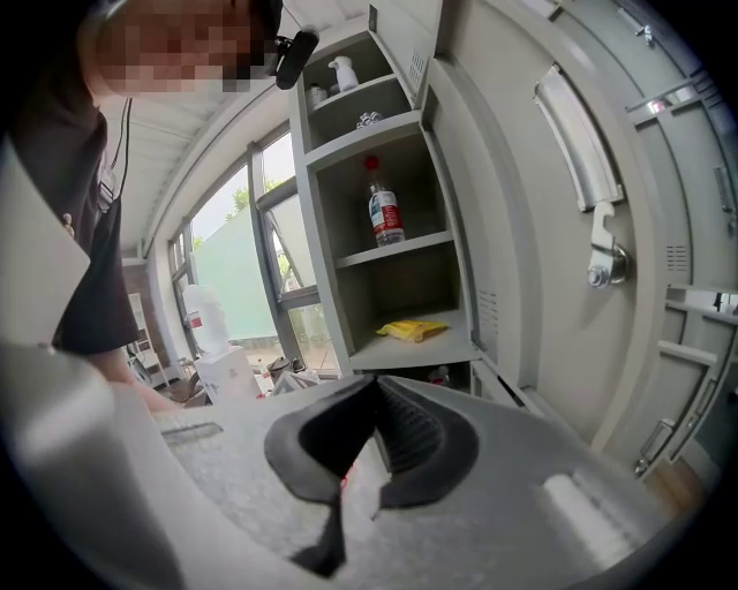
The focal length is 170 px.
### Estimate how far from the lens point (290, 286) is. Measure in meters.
I'd estimate 1.38 m.

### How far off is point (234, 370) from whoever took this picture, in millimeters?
About 954 mm from the camera.

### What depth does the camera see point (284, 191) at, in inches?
Approximately 45 in.

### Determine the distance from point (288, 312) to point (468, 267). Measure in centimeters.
It comes to 148 cm.

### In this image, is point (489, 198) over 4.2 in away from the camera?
yes

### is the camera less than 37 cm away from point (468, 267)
yes

